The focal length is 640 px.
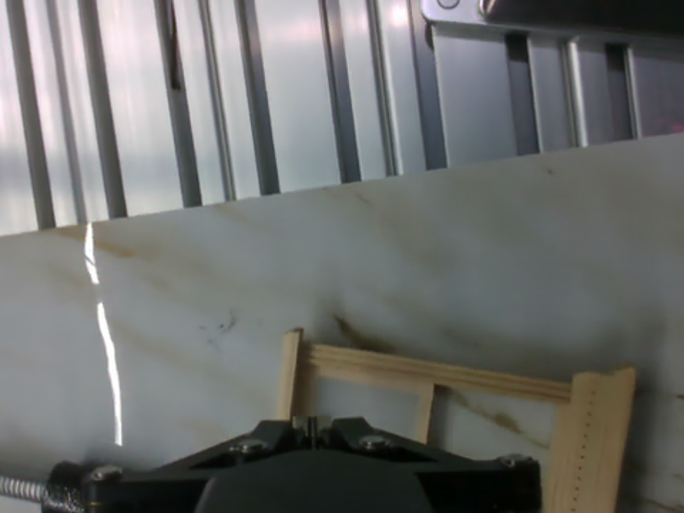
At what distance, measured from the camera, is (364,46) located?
296 mm

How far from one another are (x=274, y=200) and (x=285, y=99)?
0.05 meters

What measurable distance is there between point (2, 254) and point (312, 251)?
165 mm

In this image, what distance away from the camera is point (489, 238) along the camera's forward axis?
0.29m

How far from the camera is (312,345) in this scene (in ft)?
0.96

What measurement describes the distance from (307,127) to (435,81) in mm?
62

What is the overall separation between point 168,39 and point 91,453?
214 mm

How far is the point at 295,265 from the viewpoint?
30.7 centimetres

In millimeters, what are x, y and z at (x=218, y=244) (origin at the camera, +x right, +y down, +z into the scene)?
(-60, -6, 312)

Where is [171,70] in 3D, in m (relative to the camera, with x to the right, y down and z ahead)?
(-0.083, -0.091, 0.311)

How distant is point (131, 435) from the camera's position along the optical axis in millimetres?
328

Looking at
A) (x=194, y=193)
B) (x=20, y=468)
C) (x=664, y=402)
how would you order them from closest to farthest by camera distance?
1. (x=664, y=402)
2. (x=194, y=193)
3. (x=20, y=468)

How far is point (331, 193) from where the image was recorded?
11.87 inches

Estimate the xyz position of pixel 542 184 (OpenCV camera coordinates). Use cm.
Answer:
(8.8, -3.2, 28.6)

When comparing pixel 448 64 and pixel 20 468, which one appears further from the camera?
pixel 20 468

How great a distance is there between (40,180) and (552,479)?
0.28 meters

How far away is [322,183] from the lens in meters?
0.30

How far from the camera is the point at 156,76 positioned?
0.31 m

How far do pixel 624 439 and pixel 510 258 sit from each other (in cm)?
8.6

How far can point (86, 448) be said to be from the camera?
0.33 m

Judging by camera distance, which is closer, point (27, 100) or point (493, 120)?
point (493, 120)

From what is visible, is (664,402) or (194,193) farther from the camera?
(194,193)

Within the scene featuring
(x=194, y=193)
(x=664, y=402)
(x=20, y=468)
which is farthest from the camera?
(x=20, y=468)
